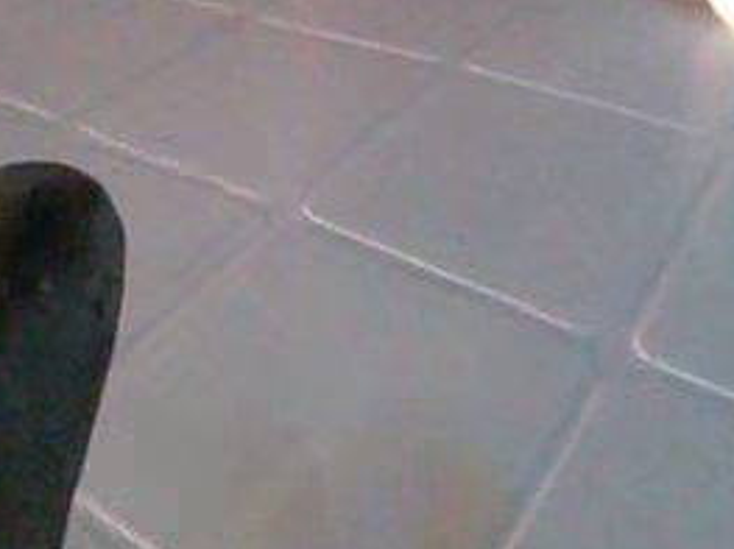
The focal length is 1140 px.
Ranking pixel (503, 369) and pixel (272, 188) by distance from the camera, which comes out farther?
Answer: pixel (272, 188)
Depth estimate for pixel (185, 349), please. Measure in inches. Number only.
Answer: 10.9
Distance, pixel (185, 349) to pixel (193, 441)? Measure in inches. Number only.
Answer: 1.3
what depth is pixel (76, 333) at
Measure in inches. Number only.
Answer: 3.6
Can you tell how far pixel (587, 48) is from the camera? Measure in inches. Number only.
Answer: 15.9
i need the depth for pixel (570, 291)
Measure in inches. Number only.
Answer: 11.2
